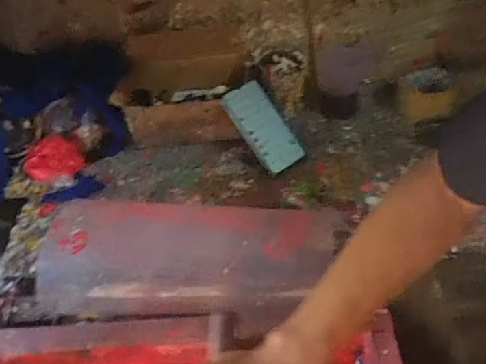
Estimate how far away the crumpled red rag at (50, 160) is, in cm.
75.4
